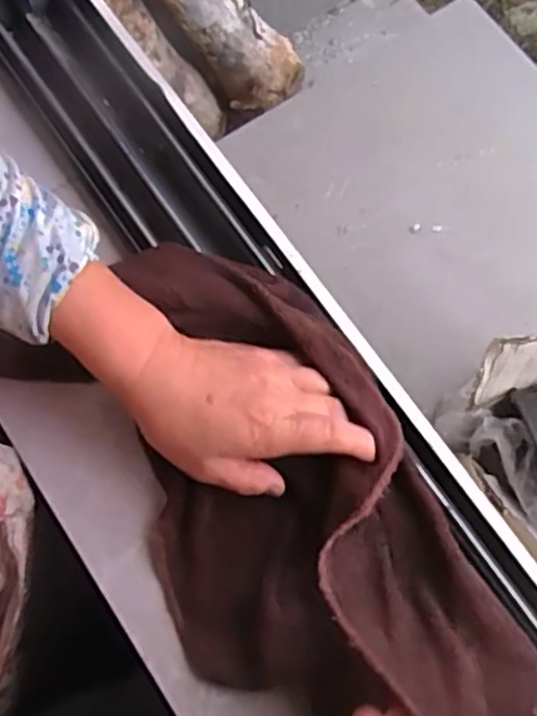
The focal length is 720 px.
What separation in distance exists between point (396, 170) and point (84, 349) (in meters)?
0.79

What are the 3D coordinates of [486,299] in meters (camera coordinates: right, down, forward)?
(0.322, -0.087, 1.053)

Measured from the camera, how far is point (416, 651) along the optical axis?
42.7 centimetres

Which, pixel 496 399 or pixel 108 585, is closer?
pixel 108 585

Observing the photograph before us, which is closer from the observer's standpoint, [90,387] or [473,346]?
[90,387]

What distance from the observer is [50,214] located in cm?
42.4

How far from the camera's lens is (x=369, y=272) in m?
1.08

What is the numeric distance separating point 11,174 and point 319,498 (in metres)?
0.28

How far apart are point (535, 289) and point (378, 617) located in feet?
2.39

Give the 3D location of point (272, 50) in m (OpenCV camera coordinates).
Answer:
(0.007, -0.591, 1.325)

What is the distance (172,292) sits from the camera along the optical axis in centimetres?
48.3

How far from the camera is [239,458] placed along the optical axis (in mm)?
448

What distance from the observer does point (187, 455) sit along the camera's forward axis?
0.44 metres

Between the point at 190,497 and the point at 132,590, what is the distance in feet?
0.22

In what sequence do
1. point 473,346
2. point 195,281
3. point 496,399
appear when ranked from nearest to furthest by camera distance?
point 195,281
point 496,399
point 473,346

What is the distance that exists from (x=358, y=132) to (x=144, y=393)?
0.81 meters

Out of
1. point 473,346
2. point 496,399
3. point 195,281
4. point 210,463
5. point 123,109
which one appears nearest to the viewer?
point 210,463

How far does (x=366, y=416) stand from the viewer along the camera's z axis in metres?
0.46

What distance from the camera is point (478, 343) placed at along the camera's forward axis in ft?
3.47

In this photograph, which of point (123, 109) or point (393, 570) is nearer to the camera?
point (393, 570)

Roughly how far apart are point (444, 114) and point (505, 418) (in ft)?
1.83

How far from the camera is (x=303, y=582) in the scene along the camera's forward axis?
47.5cm

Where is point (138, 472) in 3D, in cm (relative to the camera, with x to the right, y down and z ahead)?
(-8.8, 7.6, 50.1)
